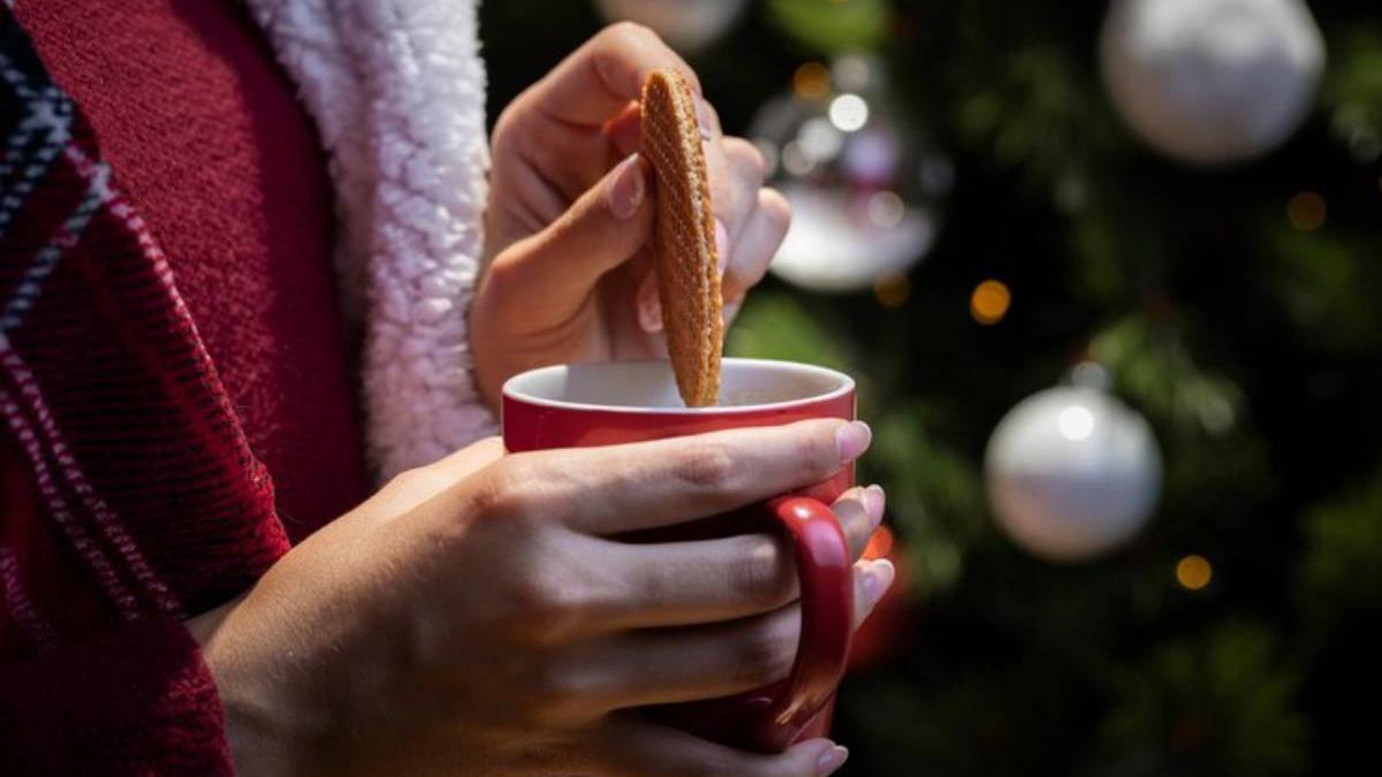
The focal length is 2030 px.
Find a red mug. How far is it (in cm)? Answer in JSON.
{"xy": [789, 513], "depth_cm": 43.2}
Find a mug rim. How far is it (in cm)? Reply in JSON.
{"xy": [683, 410], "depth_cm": 44.4}
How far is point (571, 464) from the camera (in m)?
0.425
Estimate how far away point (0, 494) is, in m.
0.430
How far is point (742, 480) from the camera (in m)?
0.430
